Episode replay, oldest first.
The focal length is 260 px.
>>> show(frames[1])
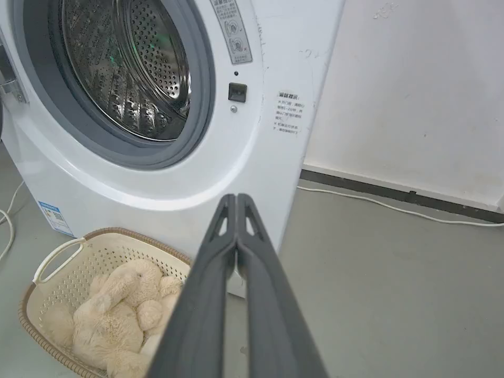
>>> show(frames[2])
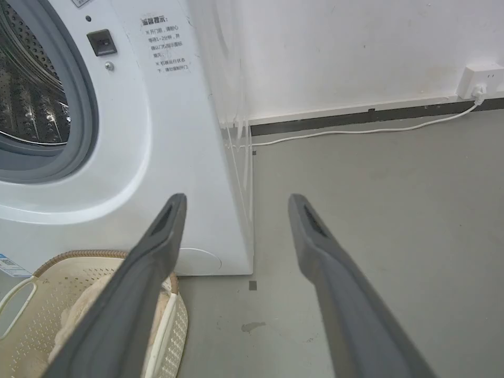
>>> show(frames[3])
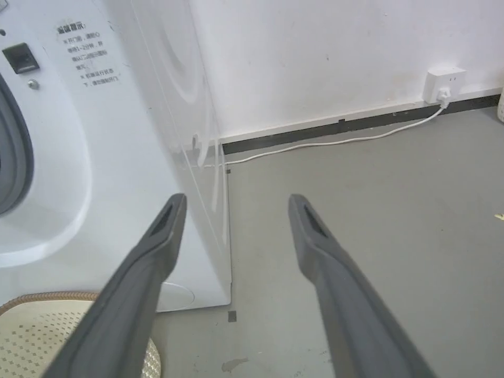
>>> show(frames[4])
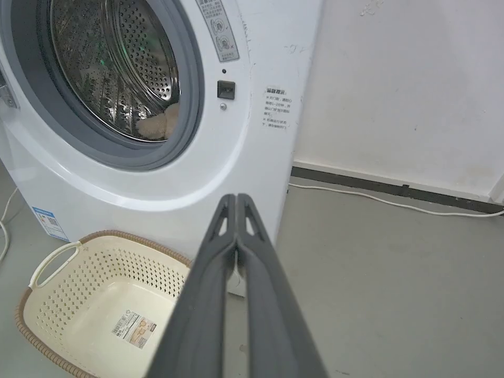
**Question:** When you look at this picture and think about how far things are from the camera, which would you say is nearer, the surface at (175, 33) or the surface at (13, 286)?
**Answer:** The surface at (175, 33).

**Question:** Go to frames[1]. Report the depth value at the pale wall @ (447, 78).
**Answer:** ~0.684 m.

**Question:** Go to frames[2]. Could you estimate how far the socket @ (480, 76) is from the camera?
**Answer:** ~0.753 m.

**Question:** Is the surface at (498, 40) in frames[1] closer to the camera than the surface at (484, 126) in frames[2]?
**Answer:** Yes.

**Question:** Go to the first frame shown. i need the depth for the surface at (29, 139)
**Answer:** ~0.452 m.

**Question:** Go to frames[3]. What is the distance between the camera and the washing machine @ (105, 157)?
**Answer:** ~0.241 m.

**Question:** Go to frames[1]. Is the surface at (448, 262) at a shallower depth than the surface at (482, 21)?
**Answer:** No.

